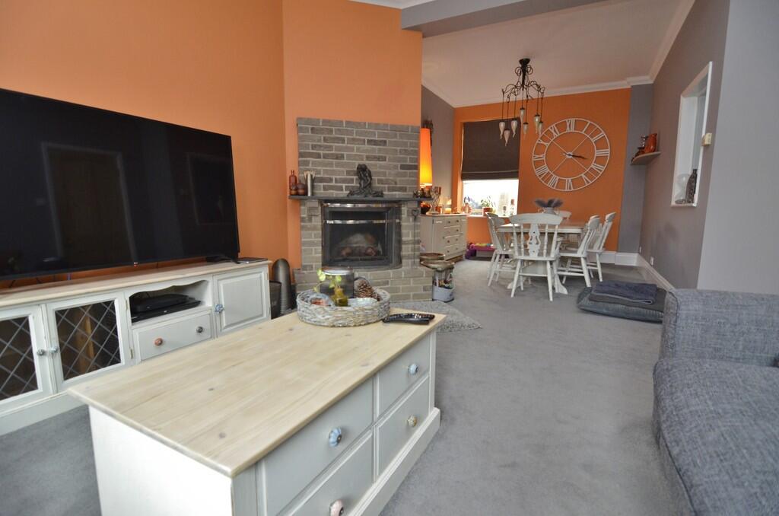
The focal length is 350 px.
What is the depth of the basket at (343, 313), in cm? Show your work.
Edges: (296, 308), (390, 308)
True span: about 38.3 cm
Span in pixels = 390 - 296 = 94 px
Distance from the camera = focal length * true span / span in pixels = 350 * 38.3 / 94 = 142.6 cm
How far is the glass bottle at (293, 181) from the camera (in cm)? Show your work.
Edges: (293, 170), (293, 195)
True span: about 22.8 cm
Span in pixels = 195 - 170 = 25 px
Distance from the camera = focal length * true span / span in pixels = 350 * 22.8 / 25 = 319.2 cm
